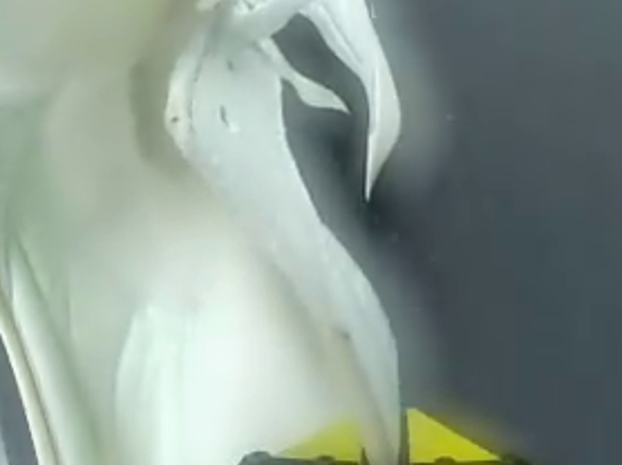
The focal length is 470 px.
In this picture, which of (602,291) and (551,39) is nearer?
(602,291)

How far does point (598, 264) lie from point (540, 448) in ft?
0.293

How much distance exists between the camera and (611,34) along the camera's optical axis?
0.686 feet

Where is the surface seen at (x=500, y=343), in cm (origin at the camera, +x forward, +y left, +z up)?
(18.9, -8.1, -4.8)

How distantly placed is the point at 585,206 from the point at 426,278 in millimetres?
84

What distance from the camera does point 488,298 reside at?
194 millimetres

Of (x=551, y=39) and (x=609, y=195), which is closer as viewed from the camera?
(x=609, y=195)

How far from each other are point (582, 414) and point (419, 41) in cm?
19.9

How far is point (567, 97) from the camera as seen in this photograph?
0.206 metres

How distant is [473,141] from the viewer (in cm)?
20.8

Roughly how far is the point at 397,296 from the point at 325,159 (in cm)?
7.0

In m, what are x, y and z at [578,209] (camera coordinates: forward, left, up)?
(0.195, -0.123, 0.011)

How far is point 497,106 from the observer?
210mm

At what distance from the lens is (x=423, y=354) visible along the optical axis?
19.3 centimetres

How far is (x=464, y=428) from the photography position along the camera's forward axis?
18.4 centimetres

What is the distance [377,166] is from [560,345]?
116mm

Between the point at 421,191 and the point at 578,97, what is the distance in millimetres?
99

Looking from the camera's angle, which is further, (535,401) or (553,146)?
(553,146)

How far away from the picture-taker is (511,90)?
0.211 m

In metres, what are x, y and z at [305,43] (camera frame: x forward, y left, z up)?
(0.225, 0.005, 0.095)

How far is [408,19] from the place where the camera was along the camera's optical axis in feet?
0.743
